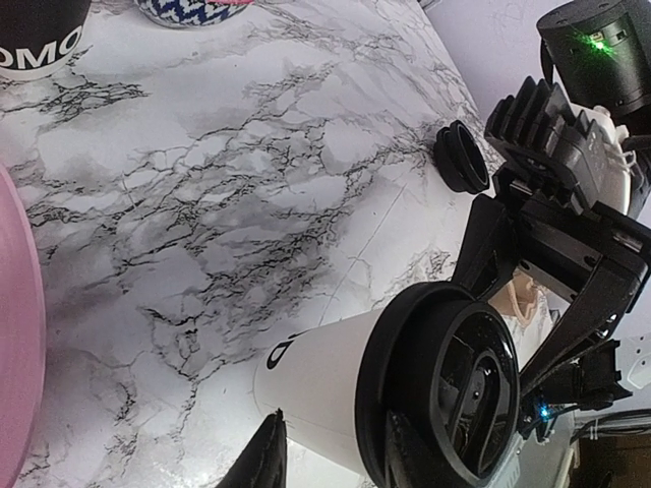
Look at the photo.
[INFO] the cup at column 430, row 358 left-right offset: right: 2.9cm
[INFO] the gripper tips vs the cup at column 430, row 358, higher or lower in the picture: lower
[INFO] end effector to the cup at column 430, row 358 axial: 1.4cm
